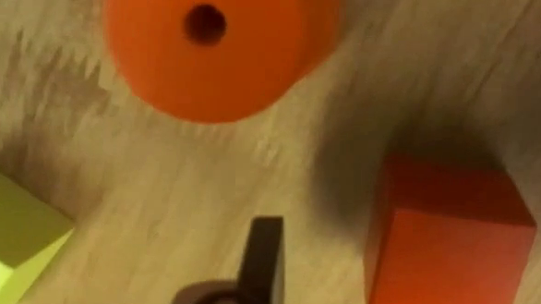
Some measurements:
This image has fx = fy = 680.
[request] Quick one: how much further out is the spot at (17,62) than the red block at (449,274)?
[reply] 2.5 cm
[request] What distance is the spot at (359,212) from the camera at?
[reply] 17.6 cm
[request] Determine whether the spot at (286,37) is positioned farther from the camera than the spot at (128,161).
[reply] no
[request] Can you estimate how far the spot at (376,227) is from the spot at (128,161)?
[reply] 6.6 cm
[request] camera to the spot at (376,227) distance pls
[reply] 15.8 cm
[request] how far away is the spot at (422,46) from the camera in this shot
[reply] 15.8 cm
